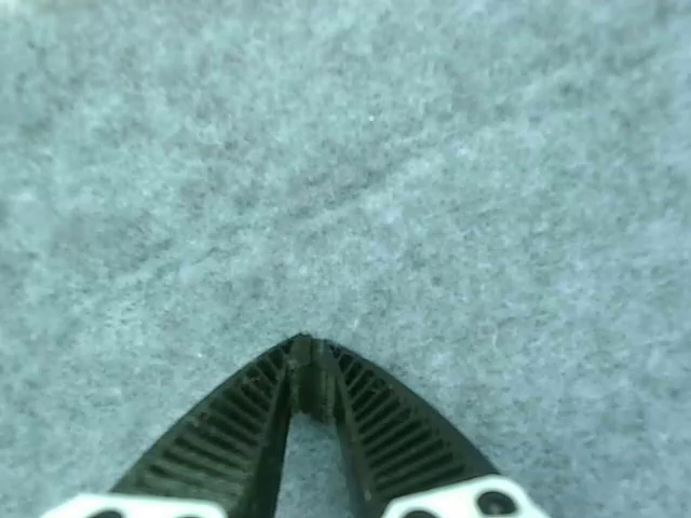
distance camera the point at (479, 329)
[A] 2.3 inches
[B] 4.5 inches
[B]
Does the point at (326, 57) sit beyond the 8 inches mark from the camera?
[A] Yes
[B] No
[B]
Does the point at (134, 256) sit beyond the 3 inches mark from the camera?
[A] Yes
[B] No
[A]
